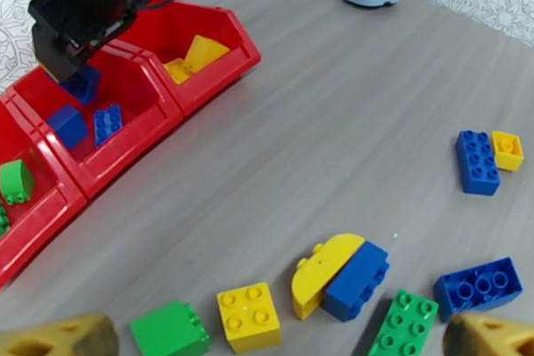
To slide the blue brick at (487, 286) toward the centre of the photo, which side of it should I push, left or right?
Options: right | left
right

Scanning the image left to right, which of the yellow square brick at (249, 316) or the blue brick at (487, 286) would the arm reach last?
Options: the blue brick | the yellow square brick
the blue brick

